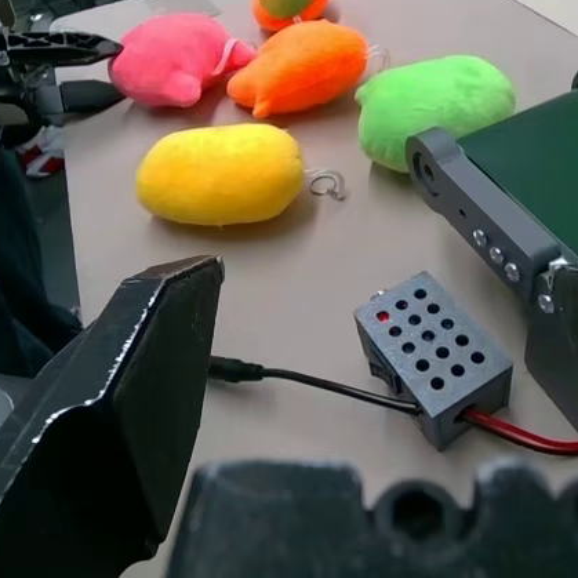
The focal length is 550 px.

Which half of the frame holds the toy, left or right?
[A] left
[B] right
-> B
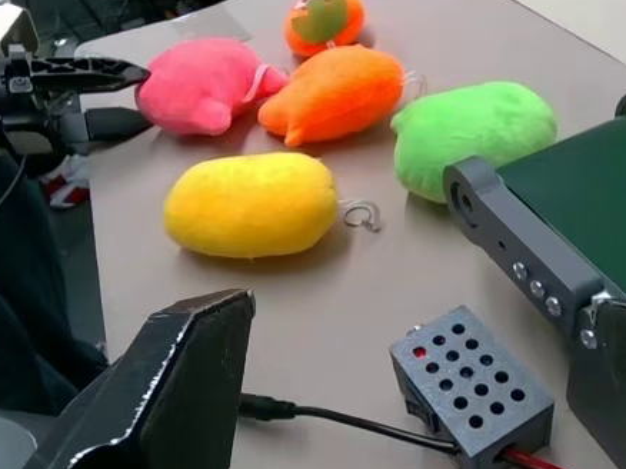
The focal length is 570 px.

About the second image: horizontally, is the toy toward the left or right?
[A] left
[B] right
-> B
